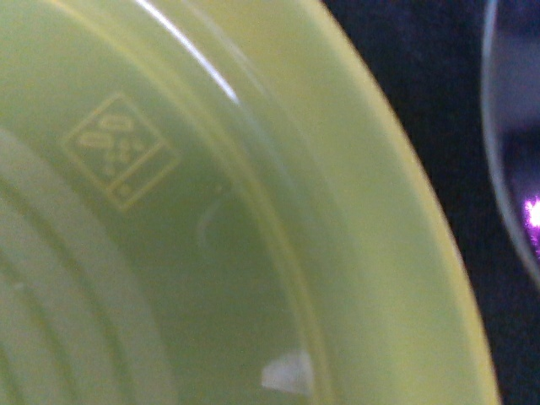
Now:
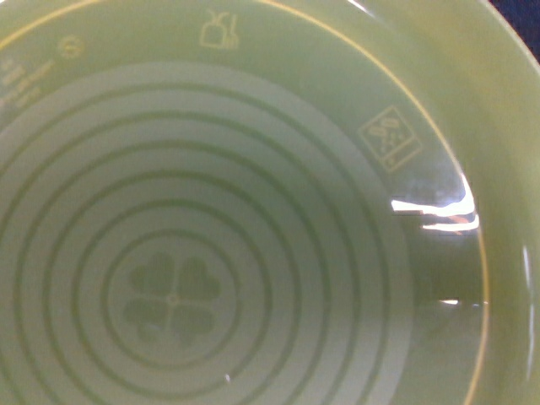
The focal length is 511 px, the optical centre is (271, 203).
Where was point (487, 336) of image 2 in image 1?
out of view
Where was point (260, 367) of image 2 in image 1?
out of view
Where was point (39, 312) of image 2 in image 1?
out of view
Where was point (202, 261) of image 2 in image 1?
out of view
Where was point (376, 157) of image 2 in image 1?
[98, 185]
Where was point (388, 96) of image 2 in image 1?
[108, 75]
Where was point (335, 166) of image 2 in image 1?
[23, 209]
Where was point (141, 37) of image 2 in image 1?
out of view
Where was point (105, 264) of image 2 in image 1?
out of view
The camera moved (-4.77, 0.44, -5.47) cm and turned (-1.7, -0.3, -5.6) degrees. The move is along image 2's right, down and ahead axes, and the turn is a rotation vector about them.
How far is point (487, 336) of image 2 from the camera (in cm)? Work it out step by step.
In image 1: out of view, so can't triangulate
Estimated depth ≈ 12.2 cm
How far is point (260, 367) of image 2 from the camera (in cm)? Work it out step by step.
In image 1: out of view, so can't triangulate
Estimated depth ≈ 12.3 cm
